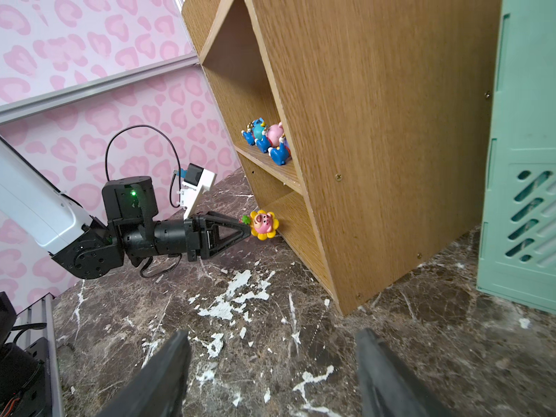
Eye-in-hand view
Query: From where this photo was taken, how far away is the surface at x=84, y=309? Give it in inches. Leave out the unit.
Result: 19.4
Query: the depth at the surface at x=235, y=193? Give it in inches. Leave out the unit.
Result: 29.2
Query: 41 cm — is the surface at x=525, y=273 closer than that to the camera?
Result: yep
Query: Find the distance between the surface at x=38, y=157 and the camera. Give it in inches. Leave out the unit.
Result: 22.5
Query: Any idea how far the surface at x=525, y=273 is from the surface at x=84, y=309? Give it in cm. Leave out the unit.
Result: 71.9
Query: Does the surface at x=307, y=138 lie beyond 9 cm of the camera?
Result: yep
